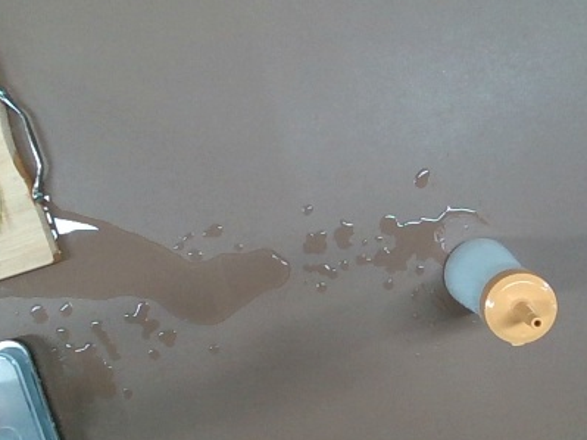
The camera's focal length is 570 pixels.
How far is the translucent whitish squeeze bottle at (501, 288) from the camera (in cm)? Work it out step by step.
True size: about 4.7 cm
Edge pixels: (479, 314), (521, 266)
Size in the image = sqrt((521 - 479)^2 + (314 - 266)^2) = 64 px
Distance = focal length * true size / size in the image = 570 * 4.7 / 64 = 41.9 cm
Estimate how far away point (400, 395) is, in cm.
59.3
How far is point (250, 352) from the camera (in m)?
0.592
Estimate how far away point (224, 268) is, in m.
0.580
